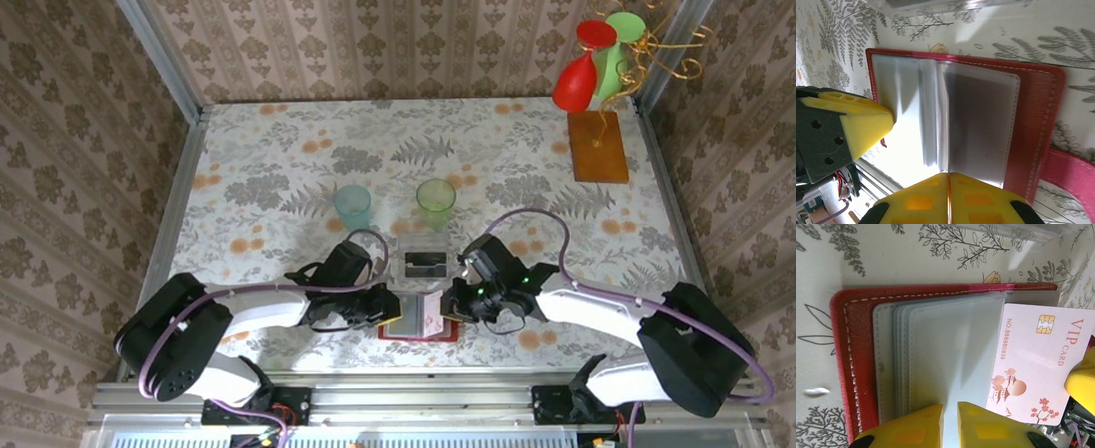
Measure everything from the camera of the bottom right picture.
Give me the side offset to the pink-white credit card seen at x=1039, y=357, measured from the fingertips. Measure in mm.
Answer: The TCP must translate sideways to align with the pink-white credit card seen at x=1039, y=357, by 54 millimeters to the right.
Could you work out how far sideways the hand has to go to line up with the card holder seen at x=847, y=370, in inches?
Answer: The side offset from the fingertips to the card holder seen at x=847, y=370 works out to 1.3 inches to the left.
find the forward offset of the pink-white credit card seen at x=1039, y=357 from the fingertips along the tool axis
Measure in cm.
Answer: Along the tool axis, the pink-white credit card seen at x=1039, y=357 sits beyond the tool tip by 3.4 centimeters.
